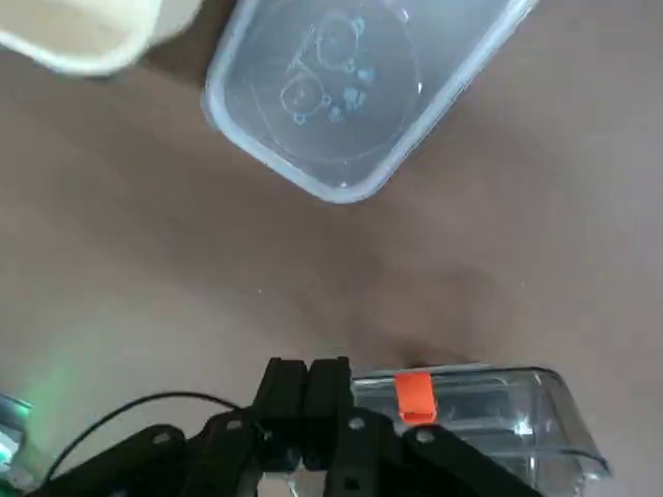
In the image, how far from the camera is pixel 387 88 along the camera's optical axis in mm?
212

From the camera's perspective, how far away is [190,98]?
22.8 centimetres

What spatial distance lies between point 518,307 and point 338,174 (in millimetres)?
161

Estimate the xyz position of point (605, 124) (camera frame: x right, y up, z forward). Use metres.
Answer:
(0.144, 0.068, 0.211)

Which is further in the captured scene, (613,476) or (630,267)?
(613,476)

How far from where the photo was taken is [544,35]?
0.630 ft

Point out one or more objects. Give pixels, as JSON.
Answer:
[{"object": "clear container", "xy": [357, 89]}]

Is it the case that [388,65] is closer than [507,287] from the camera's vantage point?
Yes

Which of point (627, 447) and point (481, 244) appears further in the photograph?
point (627, 447)

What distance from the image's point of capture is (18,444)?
1.534ft

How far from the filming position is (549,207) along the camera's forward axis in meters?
0.24

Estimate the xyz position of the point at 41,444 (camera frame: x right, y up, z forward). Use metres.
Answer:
(-0.350, -0.229, 0.475)

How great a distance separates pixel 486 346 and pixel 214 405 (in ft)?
0.85

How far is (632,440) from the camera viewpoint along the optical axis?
1.159ft

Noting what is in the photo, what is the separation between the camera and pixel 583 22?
0.19 m

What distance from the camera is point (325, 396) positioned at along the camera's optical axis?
0.12m

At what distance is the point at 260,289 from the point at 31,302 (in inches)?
8.09

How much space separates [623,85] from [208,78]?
21.6 centimetres
